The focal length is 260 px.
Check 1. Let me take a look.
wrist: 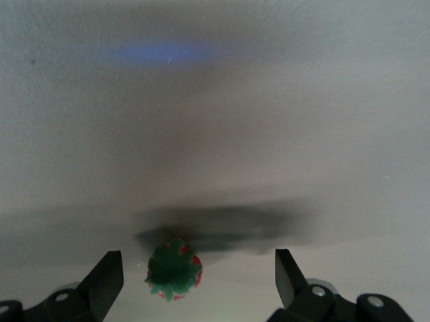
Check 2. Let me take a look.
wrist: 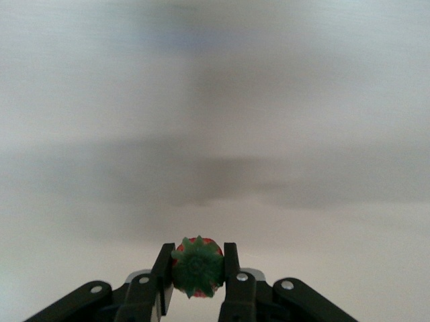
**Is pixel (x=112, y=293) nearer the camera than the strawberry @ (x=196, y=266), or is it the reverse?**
pixel (x=112, y=293)

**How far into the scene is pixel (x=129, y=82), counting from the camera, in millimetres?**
185

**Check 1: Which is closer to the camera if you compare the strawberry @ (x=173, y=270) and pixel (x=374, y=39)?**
pixel (x=374, y=39)

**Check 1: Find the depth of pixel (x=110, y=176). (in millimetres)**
133

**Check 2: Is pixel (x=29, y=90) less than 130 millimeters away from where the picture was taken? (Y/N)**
N.

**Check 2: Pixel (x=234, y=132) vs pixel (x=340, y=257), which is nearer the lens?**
pixel (x=234, y=132)

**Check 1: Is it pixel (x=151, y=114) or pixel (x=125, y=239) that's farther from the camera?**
pixel (x=125, y=239)

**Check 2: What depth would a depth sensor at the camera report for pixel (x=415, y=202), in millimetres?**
192

